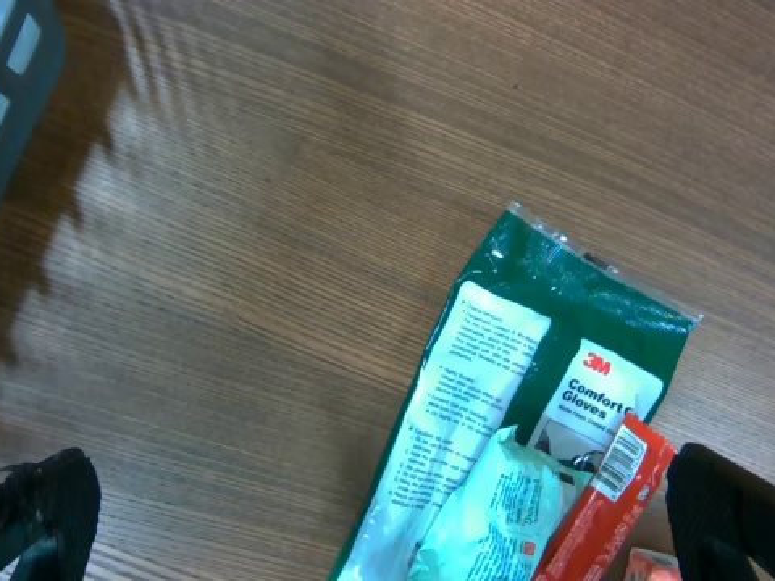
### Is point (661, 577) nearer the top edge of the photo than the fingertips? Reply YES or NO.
NO.

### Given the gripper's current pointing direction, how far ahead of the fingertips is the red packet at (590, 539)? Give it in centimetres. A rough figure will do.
Around 9 centimetres.

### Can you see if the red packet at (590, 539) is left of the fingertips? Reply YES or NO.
NO.

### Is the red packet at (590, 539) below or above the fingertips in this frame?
Below.

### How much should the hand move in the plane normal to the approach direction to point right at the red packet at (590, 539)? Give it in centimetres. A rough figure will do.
9 centimetres to the right, 13 centimetres down.

